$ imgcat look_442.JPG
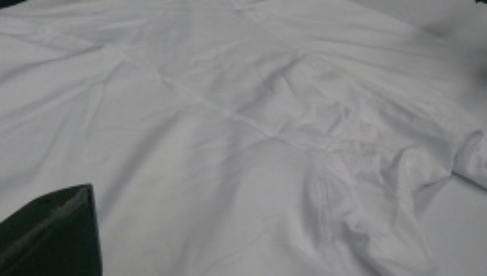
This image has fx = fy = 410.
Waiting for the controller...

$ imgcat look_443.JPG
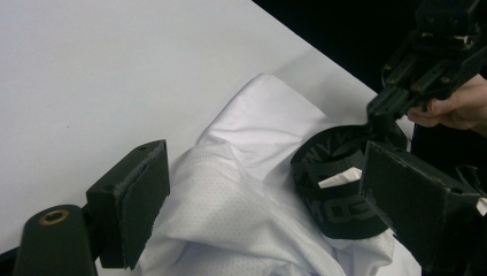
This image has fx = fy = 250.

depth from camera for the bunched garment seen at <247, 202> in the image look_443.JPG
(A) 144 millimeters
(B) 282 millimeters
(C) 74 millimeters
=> A
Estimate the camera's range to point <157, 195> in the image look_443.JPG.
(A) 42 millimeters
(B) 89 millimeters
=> B
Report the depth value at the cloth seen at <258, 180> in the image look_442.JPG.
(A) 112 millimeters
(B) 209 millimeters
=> B
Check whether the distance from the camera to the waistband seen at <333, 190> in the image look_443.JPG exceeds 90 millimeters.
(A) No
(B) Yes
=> B
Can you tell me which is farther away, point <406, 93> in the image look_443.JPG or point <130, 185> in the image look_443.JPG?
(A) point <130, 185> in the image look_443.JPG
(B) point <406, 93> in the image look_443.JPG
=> B
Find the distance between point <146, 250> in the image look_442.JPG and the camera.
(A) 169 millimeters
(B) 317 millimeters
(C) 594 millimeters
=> A
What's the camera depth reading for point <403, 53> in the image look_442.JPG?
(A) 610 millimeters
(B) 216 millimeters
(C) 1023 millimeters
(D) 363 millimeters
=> D
